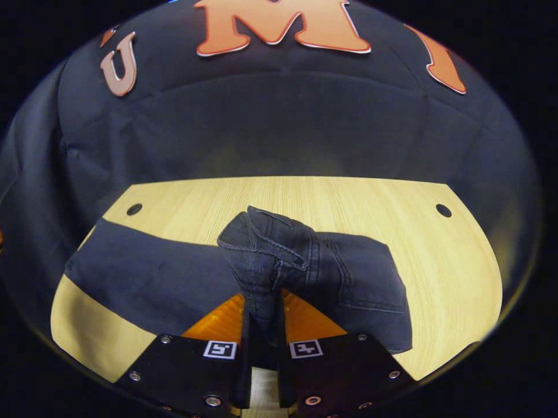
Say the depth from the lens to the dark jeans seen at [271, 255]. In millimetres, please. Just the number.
176
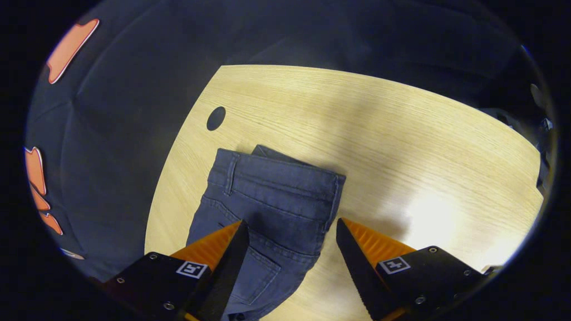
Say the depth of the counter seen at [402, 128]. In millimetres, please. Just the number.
152
